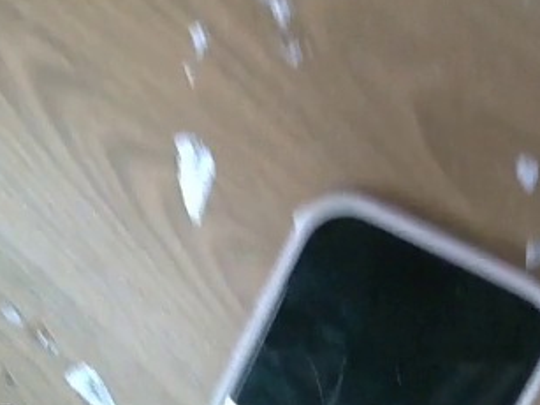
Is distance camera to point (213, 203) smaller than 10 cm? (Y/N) N
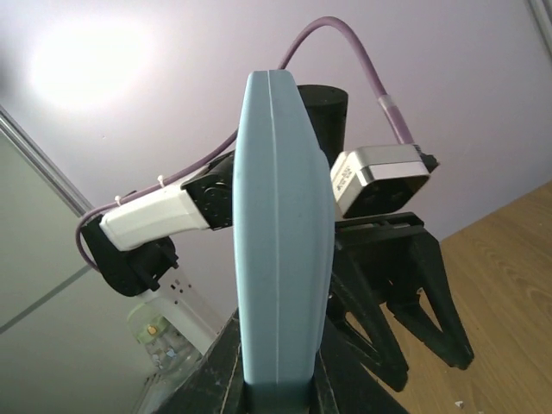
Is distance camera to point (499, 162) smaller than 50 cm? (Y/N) N
